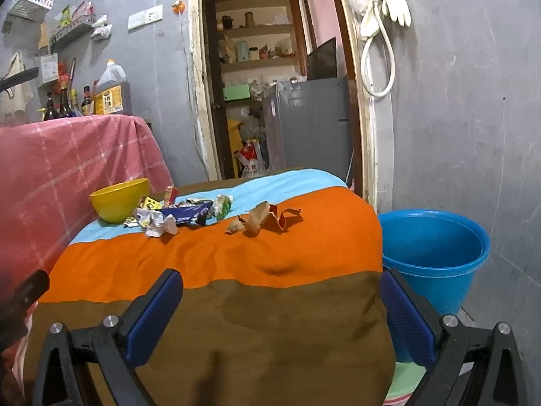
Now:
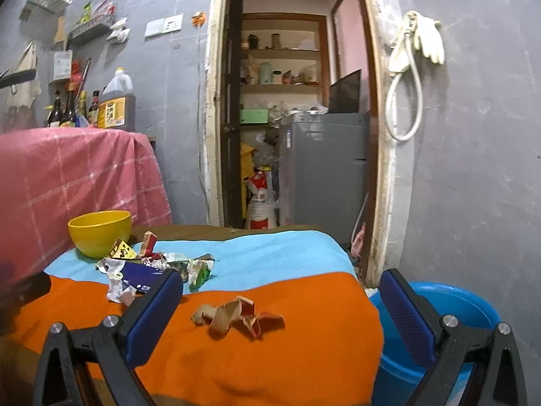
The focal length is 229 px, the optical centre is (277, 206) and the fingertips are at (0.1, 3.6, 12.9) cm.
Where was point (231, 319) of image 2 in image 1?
[261, 219]
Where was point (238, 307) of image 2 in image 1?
[266, 208]
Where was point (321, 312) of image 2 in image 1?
[329, 209]
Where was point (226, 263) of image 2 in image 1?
[242, 200]
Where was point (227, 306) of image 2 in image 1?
[257, 208]
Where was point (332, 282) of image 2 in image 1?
[334, 192]
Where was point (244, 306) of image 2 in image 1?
[270, 206]
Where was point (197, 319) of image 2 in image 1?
[232, 228]
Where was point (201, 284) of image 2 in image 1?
[226, 214]
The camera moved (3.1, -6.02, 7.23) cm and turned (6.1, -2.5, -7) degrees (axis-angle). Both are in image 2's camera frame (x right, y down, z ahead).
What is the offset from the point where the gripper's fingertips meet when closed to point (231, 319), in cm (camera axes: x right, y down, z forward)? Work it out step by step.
In image 1: (261, 219)
Lens distortion: too large to triangulate
Estimated depth: about 18.1 cm
Right of the camera: about -4.0 cm
Down from the camera: about 9.9 cm
From the fingertips = (right, down, depth) - fingertips = (-4.0, 9.9, 18.1) - (0.1, 3.6, 12.9) = (-4.1, 6.3, 5.2) cm
Between the fingers? no
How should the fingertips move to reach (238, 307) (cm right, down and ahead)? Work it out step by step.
In image 1: (266, 208)
Lens distortion: too large to triangulate
Estimated depth: about 17.9 cm
Right of the camera: about -3.3 cm
Down from the camera: about 8.6 cm
From the fingertips = (right, down, depth) - fingertips = (-3.3, 8.6, 17.9) - (0.1, 3.6, 12.9) = (-3.4, 5.0, 5.0) cm
Between the fingers? no
